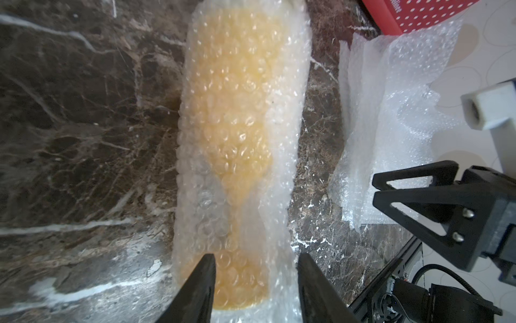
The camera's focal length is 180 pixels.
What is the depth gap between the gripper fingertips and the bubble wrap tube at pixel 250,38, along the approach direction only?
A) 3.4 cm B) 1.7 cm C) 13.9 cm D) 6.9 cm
D)

